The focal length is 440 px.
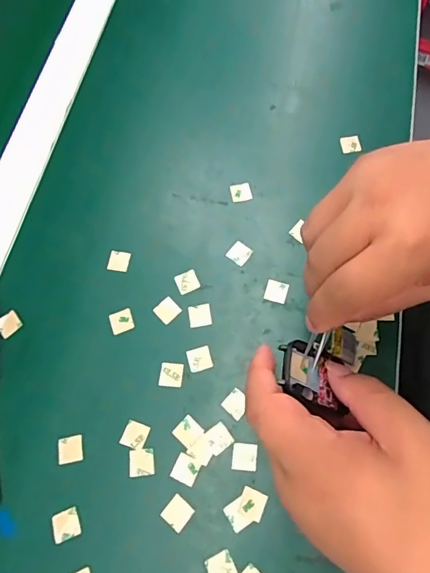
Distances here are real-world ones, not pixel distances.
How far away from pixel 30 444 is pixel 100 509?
63 millimetres

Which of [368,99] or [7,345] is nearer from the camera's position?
[7,345]

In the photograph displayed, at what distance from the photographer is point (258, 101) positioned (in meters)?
0.373

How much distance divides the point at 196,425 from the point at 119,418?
52mm

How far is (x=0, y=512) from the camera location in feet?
0.971

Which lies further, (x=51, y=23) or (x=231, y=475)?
(x=51, y=23)

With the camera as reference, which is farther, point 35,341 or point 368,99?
point 368,99

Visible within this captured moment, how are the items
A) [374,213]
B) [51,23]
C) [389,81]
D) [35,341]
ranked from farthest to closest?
1. [51,23]
2. [389,81]
3. [35,341]
4. [374,213]

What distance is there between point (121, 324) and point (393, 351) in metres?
0.191

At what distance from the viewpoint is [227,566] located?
275 mm

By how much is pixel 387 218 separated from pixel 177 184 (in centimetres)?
20.4

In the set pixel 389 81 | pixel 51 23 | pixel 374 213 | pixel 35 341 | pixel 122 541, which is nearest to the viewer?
pixel 374 213

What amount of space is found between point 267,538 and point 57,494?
0.133 metres

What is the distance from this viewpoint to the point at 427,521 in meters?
0.193

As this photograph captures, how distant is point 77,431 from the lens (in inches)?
12.16

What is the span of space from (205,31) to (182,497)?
37.8cm

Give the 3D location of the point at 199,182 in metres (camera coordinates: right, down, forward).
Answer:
(-0.012, -0.086, 0.355)

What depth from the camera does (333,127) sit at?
360mm

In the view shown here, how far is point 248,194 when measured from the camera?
1.141ft

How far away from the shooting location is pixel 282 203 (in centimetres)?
34.4

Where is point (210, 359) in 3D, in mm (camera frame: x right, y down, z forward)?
(-3, 50, 312)

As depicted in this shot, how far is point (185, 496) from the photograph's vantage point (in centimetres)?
28.8

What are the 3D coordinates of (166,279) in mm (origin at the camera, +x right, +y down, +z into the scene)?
(-36, -6, 335)
